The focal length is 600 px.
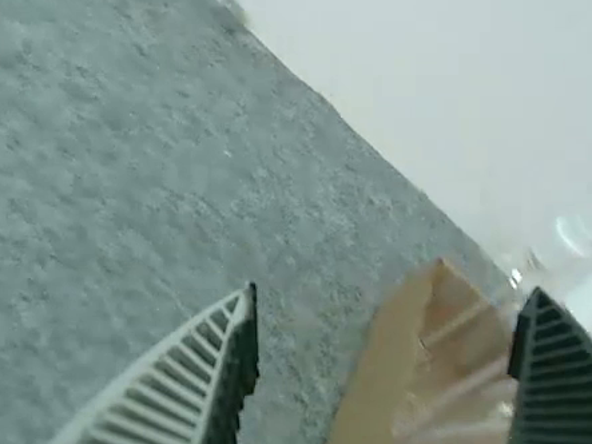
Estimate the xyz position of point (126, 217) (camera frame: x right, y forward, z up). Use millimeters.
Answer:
(-77, 278, 2)

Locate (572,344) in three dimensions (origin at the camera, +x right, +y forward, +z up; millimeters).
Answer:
(48, 102, -21)

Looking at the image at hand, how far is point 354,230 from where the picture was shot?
388mm

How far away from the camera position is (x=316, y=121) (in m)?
0.453

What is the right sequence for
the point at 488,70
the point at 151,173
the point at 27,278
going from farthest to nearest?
the point at 488,70, the point at 151,173, the point at 27,278

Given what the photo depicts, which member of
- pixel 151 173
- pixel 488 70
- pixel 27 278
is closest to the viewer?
pixel 27 278

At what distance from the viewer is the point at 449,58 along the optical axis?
1.417ft

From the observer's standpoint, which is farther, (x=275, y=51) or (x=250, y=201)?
(x=275, y=51)

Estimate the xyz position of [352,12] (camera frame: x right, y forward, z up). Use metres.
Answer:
(0.041, 0.442, 0.153)

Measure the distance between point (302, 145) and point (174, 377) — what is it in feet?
1.081

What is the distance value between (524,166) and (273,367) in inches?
10.83

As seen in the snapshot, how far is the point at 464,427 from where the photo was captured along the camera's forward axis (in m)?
0.213

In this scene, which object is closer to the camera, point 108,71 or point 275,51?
point 108,71

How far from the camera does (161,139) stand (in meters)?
0.330

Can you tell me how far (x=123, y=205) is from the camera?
0.282 meters

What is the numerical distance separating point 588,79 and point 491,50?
69 mm

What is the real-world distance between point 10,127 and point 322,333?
17.3 cm

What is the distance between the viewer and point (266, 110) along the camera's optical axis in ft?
1.372

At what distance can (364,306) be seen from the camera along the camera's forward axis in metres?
0.341

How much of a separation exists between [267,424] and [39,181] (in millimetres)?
141

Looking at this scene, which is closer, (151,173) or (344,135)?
(151,173)

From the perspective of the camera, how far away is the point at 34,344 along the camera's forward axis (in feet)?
0.705

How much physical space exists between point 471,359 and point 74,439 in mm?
296
